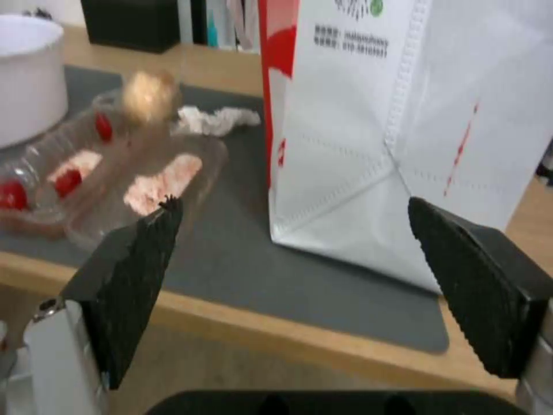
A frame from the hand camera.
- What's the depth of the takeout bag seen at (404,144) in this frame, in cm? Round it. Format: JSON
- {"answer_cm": 22}
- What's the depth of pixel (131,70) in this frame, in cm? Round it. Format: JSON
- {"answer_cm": 65}
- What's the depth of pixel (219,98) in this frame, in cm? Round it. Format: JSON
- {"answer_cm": 56}
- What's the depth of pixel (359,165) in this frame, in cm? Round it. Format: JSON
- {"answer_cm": 24}
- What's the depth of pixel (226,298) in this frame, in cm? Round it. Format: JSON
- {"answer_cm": 26}
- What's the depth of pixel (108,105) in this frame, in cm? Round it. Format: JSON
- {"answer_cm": 45}
